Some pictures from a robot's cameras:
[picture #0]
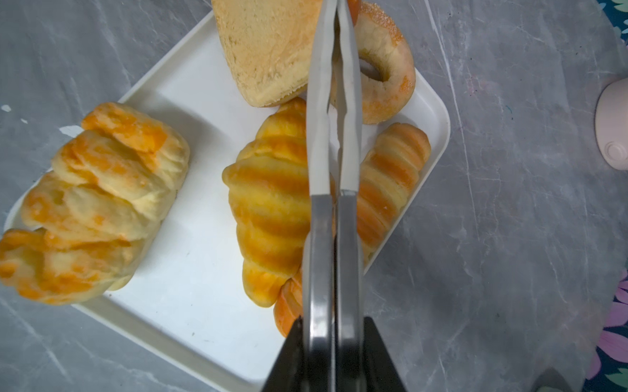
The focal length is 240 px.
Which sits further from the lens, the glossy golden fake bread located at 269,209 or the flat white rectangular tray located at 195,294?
The flat white rectangular tray.
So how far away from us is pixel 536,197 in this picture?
284 mm.
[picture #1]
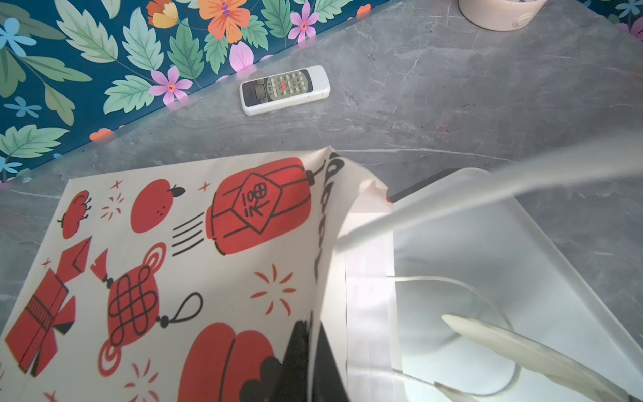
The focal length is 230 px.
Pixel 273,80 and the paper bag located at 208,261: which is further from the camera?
Pixel 273,80.
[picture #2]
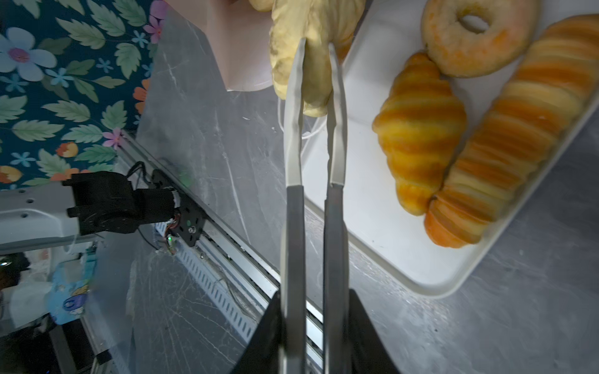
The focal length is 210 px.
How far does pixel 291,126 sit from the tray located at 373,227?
192 mm.
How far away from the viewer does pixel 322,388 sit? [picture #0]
70 mm.
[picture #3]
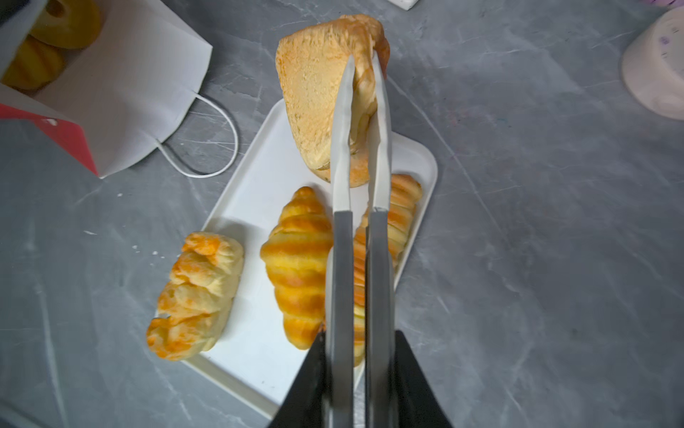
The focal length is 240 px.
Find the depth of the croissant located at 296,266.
221 mm.
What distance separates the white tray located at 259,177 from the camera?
295 mm.
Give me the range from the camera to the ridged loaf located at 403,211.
248 mm.
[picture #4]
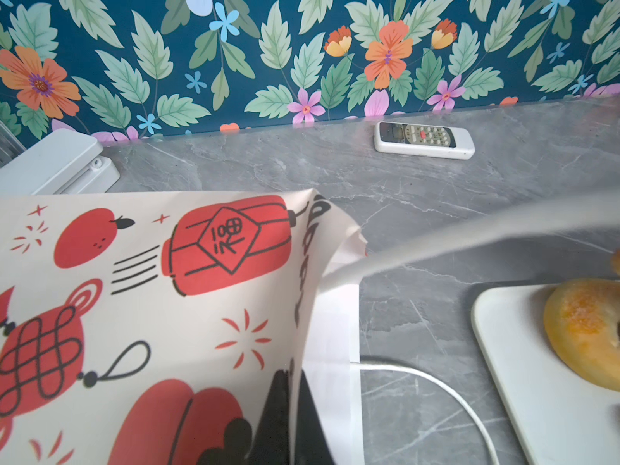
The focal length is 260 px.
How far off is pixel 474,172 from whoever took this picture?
368 mm.
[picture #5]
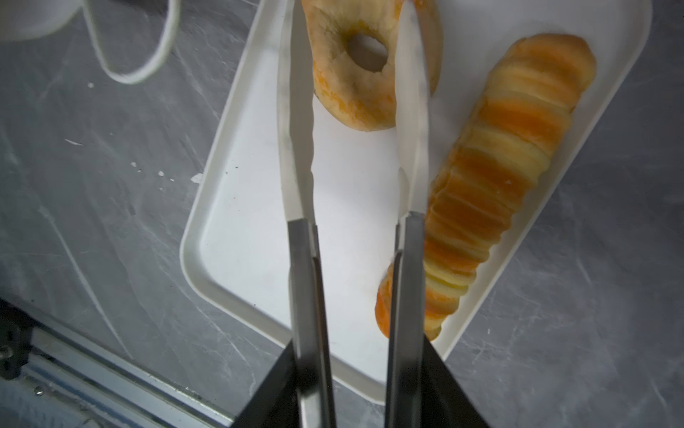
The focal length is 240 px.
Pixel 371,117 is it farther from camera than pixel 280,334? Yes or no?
No.
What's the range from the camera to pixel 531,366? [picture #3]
238 mm.
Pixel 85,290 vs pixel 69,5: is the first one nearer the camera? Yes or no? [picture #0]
Yes.
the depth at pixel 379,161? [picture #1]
313 mm.
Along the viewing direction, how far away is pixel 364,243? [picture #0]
191 mm.
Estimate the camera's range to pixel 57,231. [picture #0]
137 mm.
